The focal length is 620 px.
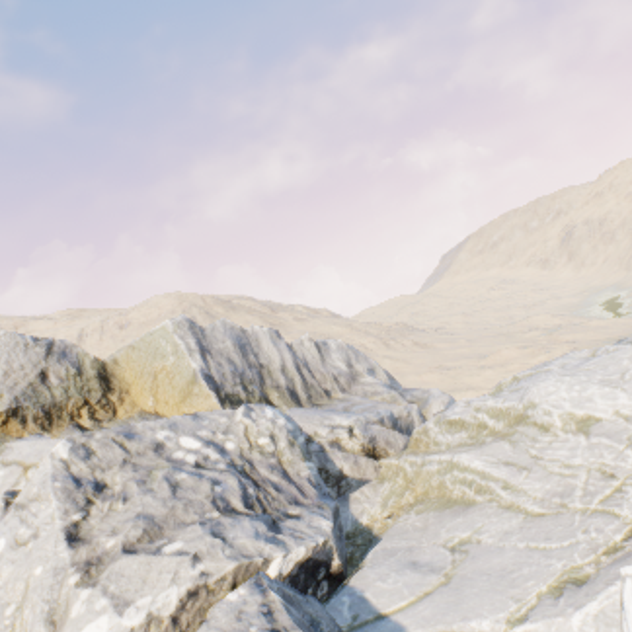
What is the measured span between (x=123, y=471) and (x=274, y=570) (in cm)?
354

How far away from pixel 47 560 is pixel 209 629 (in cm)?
346

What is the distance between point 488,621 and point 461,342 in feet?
205

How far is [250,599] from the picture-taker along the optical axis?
25.2ft

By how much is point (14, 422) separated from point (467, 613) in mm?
14853

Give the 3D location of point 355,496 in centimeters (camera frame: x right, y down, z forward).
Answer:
(107, 460, 1631)

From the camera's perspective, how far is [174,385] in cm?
2078

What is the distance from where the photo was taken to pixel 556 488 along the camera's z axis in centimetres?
1034

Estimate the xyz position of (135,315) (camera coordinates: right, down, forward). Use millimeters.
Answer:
(-21708, -261, 77513)

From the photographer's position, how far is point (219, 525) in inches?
413

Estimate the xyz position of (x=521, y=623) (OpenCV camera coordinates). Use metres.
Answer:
(2.47, 3.64, 7.54)

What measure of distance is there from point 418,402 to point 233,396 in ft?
25.5

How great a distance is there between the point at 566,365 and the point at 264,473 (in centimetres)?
748

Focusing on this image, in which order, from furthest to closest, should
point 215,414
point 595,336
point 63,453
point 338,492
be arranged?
point 595,336 > point 338,492 > point 215,414 > point 63,453

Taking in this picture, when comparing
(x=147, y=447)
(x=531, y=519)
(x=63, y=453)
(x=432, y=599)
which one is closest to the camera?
(x=432, y=599)

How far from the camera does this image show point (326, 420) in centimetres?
1817

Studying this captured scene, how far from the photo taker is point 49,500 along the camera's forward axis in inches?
407

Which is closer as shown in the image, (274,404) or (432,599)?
(432,599)

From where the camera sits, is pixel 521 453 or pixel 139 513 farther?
pixel 521 453

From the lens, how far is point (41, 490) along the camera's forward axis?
34.9 feet

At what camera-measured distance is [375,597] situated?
1010cm

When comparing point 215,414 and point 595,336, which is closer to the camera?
point 215,414

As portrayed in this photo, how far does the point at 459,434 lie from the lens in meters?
15.1
